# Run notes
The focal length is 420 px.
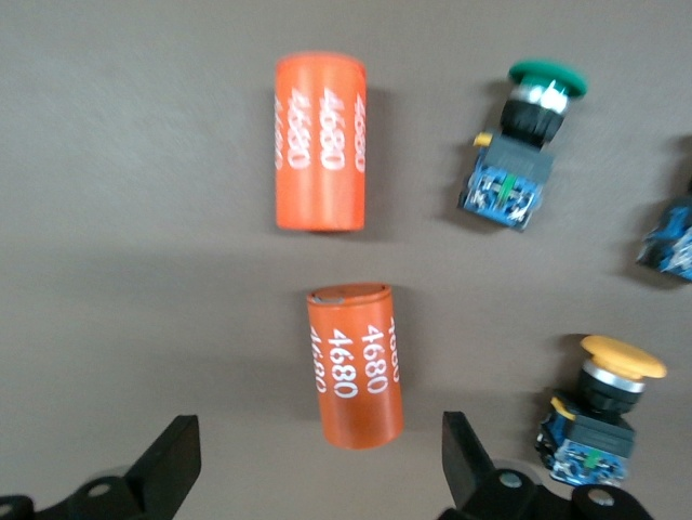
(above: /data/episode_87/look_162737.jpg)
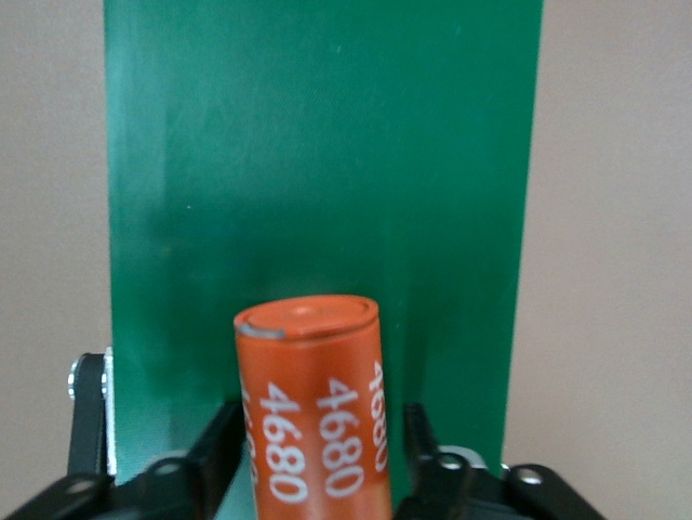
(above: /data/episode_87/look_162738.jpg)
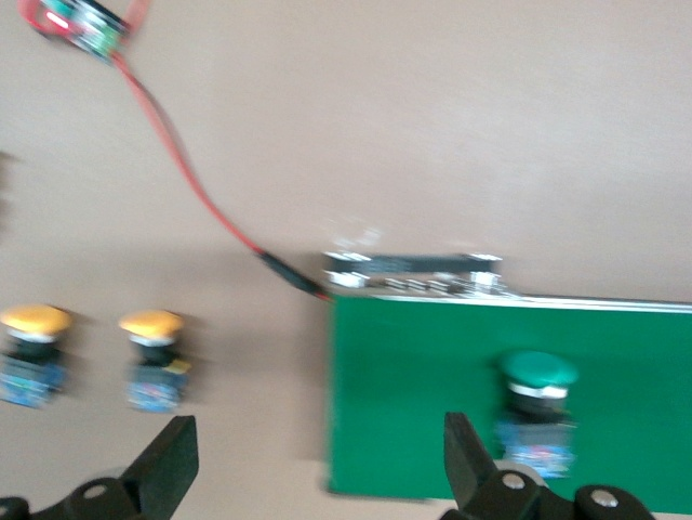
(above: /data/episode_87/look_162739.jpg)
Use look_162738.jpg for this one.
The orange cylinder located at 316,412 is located 5.7 centimetres from the end effector's fingertips.
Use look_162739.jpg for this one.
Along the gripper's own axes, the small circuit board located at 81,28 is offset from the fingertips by 19.2 centimetres to the left, 22.6 centimetres up and 16.9 centimetres forward.
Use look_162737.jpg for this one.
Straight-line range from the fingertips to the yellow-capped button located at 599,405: 14.9 centimetres.
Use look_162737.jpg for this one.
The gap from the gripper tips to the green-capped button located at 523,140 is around 16.1 centimetres.
